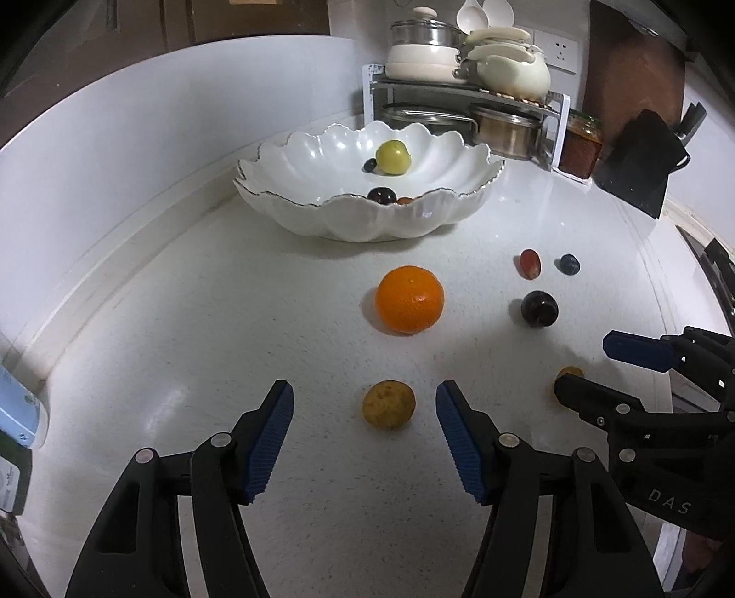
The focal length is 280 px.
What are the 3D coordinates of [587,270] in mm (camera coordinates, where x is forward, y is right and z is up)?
(225, 233, 43)

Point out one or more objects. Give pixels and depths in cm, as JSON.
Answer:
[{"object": "small speckled yellow fruit", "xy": [389, 404], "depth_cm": 13.2}, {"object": "white desk", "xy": [229, 322], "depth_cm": 20.0}]

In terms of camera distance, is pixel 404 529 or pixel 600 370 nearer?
pixel 404 529

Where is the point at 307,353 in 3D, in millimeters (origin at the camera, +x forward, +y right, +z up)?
(180, -37, -27)

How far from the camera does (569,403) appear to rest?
0.366 ft

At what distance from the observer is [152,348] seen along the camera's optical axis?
0.607ft

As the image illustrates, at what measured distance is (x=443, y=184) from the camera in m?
0.313

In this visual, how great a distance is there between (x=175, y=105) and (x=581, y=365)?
493mm

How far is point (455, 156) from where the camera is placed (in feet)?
1.021

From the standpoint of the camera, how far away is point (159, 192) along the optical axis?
263mm

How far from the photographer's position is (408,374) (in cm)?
16.7

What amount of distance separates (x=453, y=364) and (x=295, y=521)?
130 mm

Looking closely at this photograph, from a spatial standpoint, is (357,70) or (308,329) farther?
(357,70)

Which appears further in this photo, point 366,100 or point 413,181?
point 366,100

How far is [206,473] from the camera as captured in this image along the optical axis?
55 mm

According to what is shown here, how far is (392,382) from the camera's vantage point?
14.1 centimetres

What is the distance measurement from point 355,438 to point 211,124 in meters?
0.407

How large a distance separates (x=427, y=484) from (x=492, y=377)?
0.077 meters
